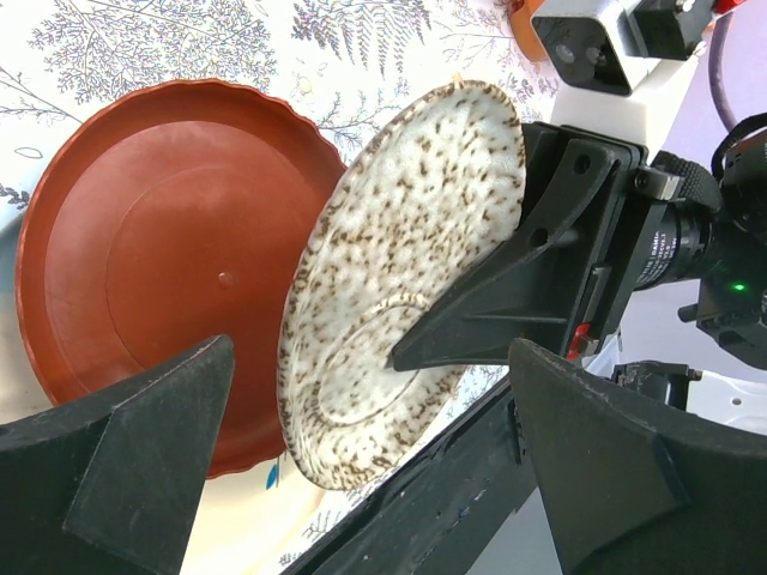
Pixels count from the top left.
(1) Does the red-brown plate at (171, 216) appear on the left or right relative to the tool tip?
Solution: left
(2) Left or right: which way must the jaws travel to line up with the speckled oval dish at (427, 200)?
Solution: right
